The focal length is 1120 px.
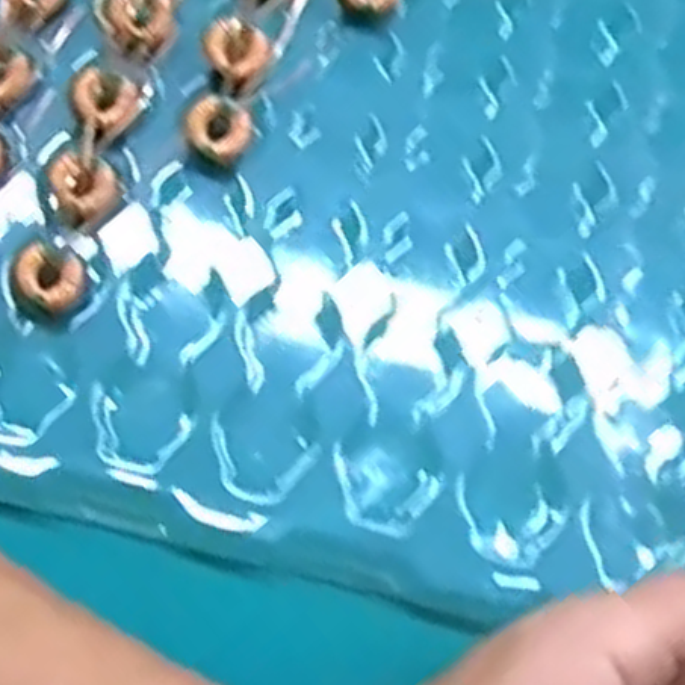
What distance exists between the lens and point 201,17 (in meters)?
0.367

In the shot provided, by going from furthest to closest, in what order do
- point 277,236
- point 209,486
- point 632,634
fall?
point 277,236
point 209,486
point 632,634

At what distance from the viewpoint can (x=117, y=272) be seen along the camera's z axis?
34.6cm

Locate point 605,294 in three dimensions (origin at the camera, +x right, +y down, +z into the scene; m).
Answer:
(0.083, -0.016, 0.371)

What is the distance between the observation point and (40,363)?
340mm

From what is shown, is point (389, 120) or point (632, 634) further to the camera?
point (389, 120)

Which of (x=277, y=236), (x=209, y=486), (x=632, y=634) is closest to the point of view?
(x=632, y=634)

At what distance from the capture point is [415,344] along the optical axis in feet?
1.172

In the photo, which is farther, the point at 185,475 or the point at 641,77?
the point at 641,77

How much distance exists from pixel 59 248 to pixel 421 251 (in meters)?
0.116

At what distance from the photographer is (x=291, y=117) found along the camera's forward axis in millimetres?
367

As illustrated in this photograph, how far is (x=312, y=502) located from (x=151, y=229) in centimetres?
10.0

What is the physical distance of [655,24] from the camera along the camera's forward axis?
0.402 meters

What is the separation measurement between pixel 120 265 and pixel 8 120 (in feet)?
0.199

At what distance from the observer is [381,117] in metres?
0.377

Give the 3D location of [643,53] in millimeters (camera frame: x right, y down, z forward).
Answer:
(103, -100, 399)

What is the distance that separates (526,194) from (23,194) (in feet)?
0.541

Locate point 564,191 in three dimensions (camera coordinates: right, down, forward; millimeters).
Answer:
(73, -50, 381)

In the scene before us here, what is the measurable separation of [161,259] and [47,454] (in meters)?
0.071

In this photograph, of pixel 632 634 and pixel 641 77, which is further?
pixel 641 77

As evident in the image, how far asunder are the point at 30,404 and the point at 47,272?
0.041 meters

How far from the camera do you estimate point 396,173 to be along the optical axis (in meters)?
0.376

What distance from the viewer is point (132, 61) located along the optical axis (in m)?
0.361
